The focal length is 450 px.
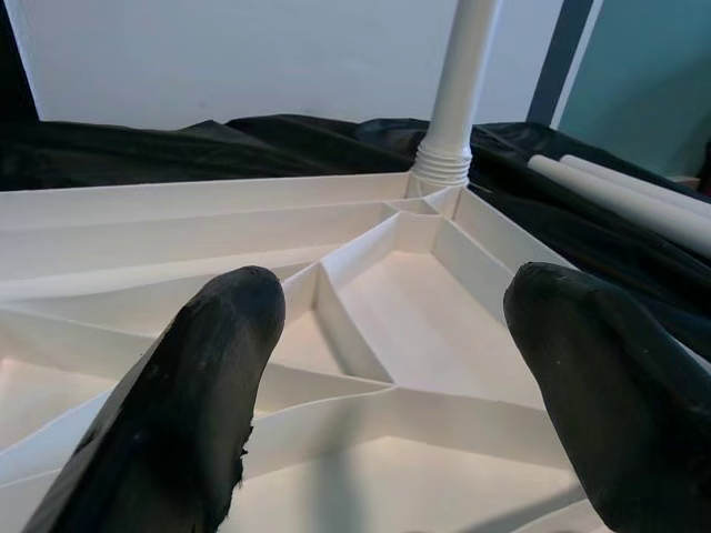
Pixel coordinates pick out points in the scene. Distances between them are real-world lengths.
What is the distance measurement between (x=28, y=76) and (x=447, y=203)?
0.473 metres

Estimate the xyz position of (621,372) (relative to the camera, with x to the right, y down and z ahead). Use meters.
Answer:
(0.038, 0.016, 0.066)

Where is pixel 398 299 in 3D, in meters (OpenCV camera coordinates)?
(0.022, 0.021, 0.274)

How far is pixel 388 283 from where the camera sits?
0.941ft

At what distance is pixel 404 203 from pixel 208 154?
0.205 metres

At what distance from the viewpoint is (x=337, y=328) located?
0.229m

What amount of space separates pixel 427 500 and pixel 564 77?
2.731 feet

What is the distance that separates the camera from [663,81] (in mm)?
879

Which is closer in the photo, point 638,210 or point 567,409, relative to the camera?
point 567,409

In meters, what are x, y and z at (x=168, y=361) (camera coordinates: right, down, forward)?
(-0.028, 0.014, 0.063)

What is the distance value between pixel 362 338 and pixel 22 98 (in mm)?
510

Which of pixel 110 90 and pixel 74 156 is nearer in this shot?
pixel 74 156

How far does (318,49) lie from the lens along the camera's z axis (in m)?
0.586

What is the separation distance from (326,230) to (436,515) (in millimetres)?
207

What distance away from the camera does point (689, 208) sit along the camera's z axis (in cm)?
42.1

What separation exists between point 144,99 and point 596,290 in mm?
582

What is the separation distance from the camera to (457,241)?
0.315 metres

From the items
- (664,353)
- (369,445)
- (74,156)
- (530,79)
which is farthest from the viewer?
(530,79)

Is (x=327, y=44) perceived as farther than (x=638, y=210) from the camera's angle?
Yes

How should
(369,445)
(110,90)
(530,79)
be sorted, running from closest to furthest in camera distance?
(369,445), (110,90), (530,79)

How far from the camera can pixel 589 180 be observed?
0.475 m

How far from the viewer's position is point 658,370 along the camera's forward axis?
0.204 ft

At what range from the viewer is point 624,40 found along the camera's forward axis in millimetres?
817
